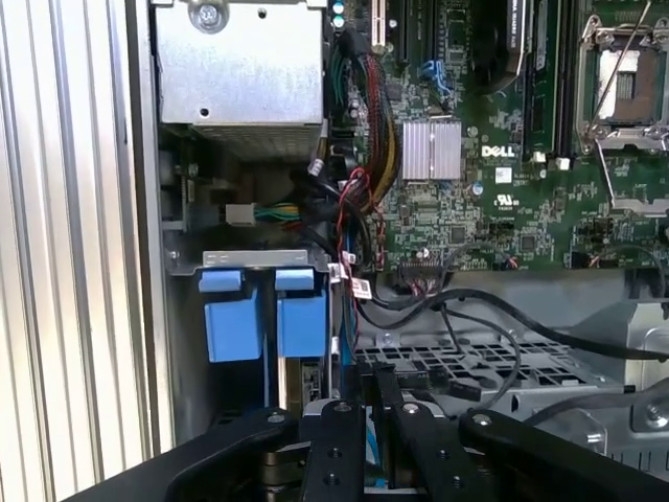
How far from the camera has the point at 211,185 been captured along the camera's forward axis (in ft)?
0.664

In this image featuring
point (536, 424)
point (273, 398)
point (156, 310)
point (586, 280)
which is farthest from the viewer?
point (586, 280)

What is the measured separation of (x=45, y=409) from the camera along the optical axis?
32.8 cm

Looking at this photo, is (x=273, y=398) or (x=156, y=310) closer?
(x=156, y=310)

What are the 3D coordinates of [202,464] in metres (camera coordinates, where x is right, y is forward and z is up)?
(-0.027, 0.085, -0.043)

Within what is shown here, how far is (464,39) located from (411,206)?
13.0cm

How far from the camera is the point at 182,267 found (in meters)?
0.179

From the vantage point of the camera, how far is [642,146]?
317 mm

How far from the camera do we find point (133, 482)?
78 millimetres

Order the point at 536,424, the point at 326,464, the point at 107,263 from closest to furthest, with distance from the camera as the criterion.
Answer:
the point at 326,464, the point at 536,424, the point at 107,263

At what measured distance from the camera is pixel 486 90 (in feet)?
0.915

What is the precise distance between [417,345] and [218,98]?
248 mm

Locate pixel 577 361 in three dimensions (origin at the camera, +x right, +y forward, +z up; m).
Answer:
(0.174, 0.293, -0.075)

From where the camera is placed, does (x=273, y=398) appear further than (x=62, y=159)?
No

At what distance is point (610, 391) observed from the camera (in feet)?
0.845

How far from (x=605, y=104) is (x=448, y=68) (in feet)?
0.420

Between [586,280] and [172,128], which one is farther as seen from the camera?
[586,280]

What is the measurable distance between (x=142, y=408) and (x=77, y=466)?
2.82 inches

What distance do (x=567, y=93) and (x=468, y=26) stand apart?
3.46 inches

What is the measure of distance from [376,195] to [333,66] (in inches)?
3.45

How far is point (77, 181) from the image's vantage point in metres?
0.315

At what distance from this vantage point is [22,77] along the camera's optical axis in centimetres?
30.3

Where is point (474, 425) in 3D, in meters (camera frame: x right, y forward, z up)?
(0.034, 0.100, -0.041)
